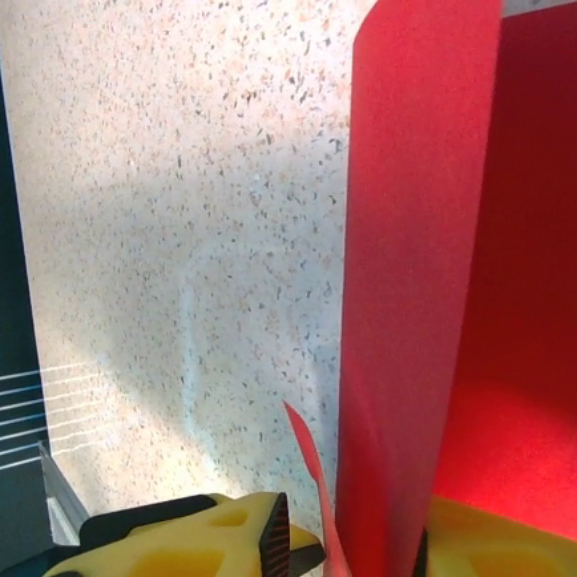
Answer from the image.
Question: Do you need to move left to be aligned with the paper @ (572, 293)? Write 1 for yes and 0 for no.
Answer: 0

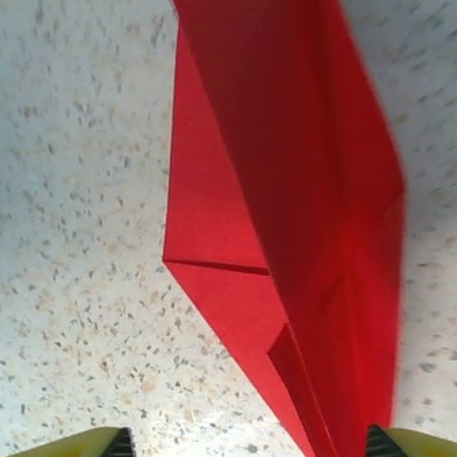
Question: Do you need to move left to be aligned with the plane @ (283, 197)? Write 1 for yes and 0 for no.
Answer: 0

